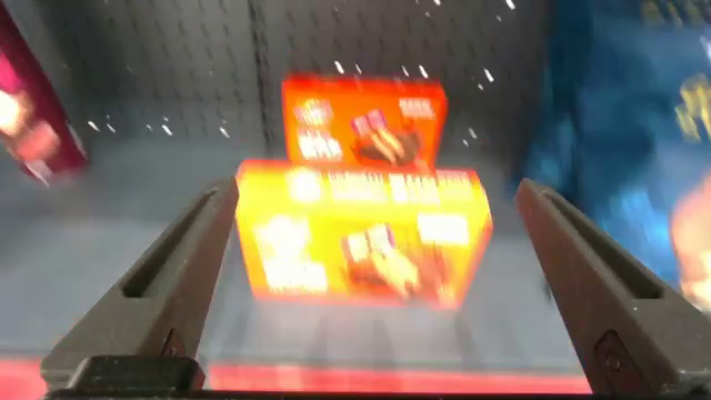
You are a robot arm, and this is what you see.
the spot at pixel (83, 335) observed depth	6.5 centimeters
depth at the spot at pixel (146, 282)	7.9 centimeters
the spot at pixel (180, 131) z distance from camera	47.5 centimeters
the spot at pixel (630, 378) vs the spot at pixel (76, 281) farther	the spot at pixel (76, 281)
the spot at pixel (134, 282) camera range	7.7 centimeters
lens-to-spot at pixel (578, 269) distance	8.8 centimeters
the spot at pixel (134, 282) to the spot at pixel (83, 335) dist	1.4 centimeters
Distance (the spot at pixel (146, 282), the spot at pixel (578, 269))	10.1 centimeters
